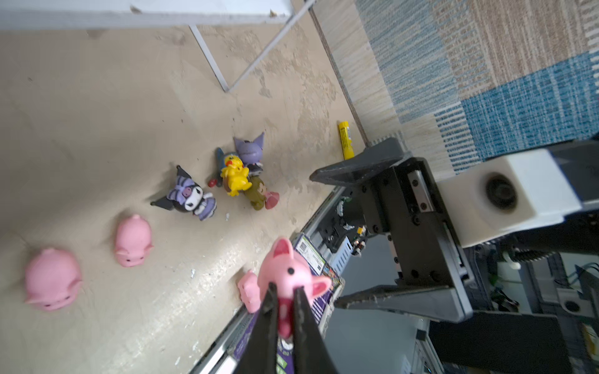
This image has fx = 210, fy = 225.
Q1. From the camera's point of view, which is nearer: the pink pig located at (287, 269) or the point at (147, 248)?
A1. pink pig located at (287, 269)

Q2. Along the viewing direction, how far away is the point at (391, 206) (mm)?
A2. 201

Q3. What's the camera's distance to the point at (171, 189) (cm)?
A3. 26.6

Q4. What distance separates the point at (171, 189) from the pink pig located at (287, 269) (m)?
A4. 0.227

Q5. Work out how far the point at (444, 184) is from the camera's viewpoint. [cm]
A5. 17.2

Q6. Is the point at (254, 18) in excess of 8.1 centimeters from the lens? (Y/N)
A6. Y

